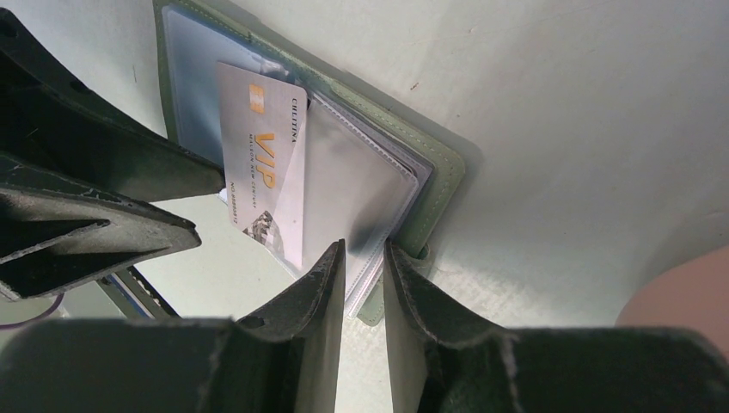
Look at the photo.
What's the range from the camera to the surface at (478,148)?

about 11.8 centimetres

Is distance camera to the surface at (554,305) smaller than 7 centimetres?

no

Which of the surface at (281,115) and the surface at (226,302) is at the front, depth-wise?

the surface at (281,115)

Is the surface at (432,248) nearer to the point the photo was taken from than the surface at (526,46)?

no

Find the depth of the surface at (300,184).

about 15.7 centimetres

